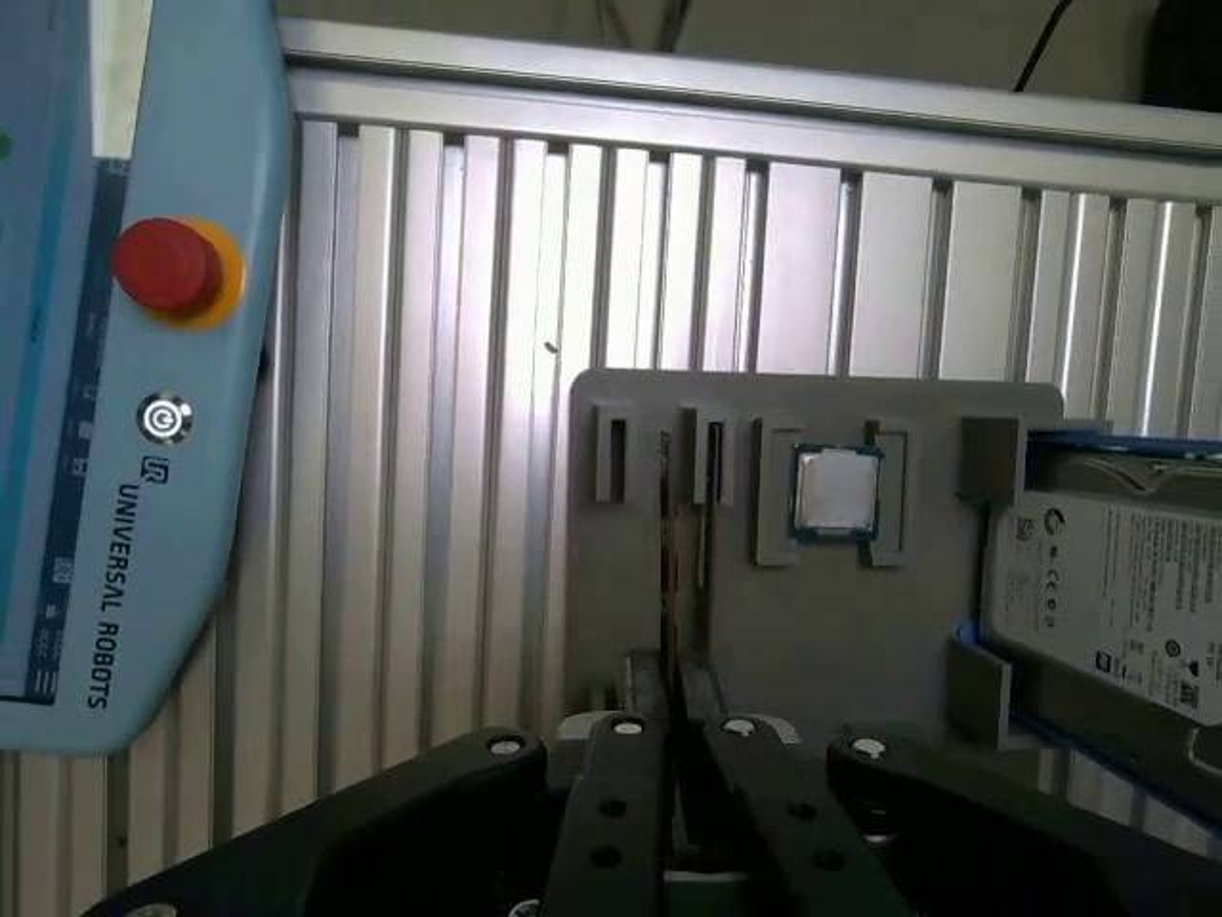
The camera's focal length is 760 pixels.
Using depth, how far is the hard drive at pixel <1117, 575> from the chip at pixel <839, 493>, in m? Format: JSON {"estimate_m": 0.095}
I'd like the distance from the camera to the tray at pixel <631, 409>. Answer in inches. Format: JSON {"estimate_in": 10.8}
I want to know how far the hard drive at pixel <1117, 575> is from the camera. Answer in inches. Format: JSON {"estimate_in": 9.4}
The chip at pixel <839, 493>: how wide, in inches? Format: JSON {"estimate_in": 1.3}
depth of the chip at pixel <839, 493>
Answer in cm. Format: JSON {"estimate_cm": 29.4}
